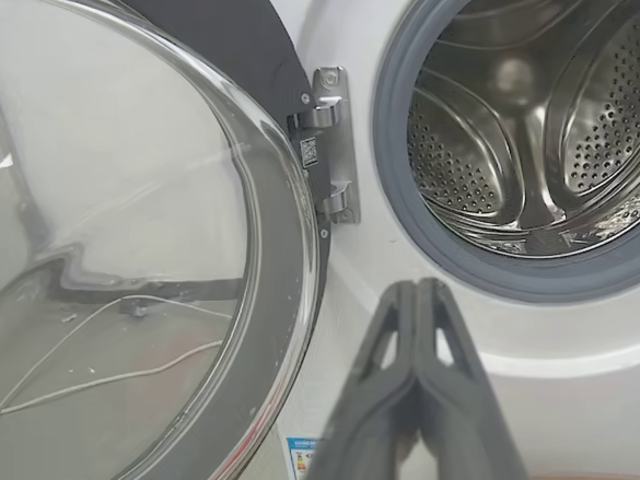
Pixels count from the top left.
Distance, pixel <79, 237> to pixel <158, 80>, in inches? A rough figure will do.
4
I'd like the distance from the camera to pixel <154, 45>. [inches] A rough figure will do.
12
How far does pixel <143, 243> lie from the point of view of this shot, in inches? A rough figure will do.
13
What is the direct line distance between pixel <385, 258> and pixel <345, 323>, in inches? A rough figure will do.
3
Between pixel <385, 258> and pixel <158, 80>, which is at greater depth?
pixel <385, 258>
